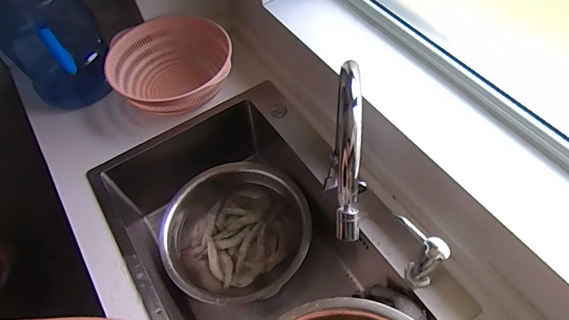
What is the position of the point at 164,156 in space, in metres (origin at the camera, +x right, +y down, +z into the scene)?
(-0.270, -0.008, 0.884)

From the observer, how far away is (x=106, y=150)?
3.293ft

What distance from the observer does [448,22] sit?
0.859m

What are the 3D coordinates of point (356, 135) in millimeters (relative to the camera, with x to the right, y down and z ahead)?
(81, -27, 431)

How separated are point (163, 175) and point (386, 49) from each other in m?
0.588

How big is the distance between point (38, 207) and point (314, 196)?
0.949 m

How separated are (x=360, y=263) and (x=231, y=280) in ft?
0.935

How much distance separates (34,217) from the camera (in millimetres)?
1307

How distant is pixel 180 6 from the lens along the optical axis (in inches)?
52.68

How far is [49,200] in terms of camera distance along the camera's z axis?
4.239 ft

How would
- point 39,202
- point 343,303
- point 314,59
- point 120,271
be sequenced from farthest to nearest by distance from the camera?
1. point 39,202
2. point 314,59
3. point 120,271
4. point 343,303

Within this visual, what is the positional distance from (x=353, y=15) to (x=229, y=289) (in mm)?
661

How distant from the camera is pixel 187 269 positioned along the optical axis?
88.1cm

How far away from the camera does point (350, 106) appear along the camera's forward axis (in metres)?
0.435

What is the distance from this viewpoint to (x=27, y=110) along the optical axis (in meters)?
0.948

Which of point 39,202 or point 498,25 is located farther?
point 39,202

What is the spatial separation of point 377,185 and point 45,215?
3.706 ft

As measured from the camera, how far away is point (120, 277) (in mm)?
682

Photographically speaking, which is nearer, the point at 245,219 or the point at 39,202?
the point at 245,219

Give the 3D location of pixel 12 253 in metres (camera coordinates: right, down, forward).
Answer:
(-0.890, 0.306, 1.298)

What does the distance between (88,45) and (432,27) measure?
818mm

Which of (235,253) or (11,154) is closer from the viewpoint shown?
(235,253)

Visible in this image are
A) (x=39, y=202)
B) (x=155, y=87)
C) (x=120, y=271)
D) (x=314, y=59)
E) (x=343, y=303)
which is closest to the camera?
(x=343, y=303)
